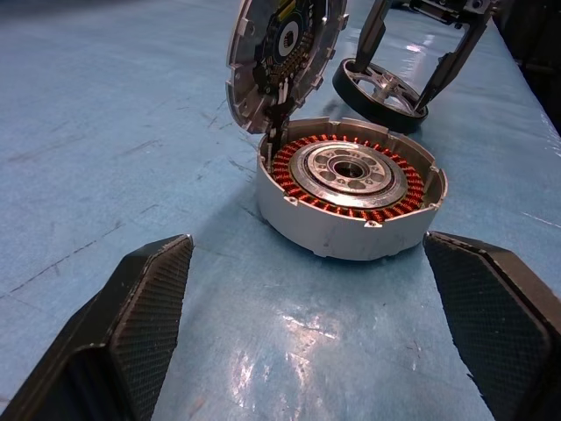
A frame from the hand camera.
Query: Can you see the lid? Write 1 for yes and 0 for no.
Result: 1
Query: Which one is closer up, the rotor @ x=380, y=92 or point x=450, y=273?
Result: Point x=450, y=273
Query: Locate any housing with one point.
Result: x=351, y=198
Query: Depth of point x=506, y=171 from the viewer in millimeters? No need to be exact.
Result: Approx. 248 millimetres
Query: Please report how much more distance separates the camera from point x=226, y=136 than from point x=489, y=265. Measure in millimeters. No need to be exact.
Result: Approx. 168 millimetres
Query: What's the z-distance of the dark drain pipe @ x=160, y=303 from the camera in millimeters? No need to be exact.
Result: I can't see the dark drain pipe here.
